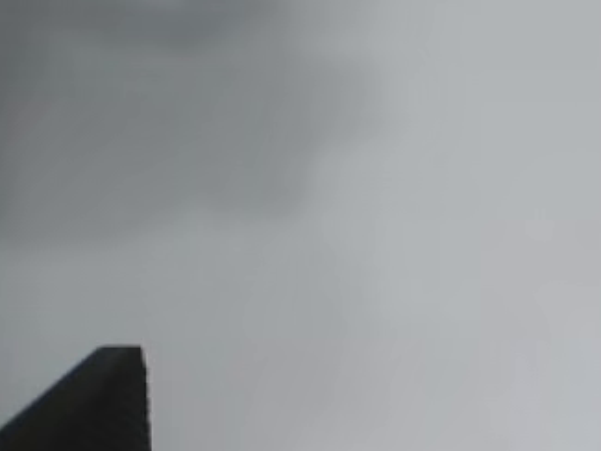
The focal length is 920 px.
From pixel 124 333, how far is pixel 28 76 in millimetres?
79

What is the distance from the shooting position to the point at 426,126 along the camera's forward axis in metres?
0.265

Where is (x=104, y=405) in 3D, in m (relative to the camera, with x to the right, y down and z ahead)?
(-0.021, 0.020, 0.105)

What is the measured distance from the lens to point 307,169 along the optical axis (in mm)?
267

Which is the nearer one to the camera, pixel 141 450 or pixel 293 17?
pixel 141 450

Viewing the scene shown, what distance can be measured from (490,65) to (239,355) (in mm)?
111

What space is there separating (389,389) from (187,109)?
3.91 inches

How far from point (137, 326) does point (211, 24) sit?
0.293ft

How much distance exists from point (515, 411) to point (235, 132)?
0.114 m

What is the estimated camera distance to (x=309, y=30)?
265mm

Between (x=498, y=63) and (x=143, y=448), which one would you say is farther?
(x=498, y=63)

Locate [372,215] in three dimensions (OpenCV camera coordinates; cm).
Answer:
(2.1, -0.3, 26.7)

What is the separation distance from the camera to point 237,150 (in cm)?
26.8

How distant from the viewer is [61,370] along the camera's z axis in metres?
0.275

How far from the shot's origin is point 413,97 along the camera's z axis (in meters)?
0.264

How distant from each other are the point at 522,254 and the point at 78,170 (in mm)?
130

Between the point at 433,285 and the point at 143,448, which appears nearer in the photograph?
the point at 143,448

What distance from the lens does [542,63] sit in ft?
0.857

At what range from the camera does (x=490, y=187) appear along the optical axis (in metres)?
0.264

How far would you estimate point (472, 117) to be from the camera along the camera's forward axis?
263mm

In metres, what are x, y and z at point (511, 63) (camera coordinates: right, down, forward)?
(0.061, -0.047, 0.262)
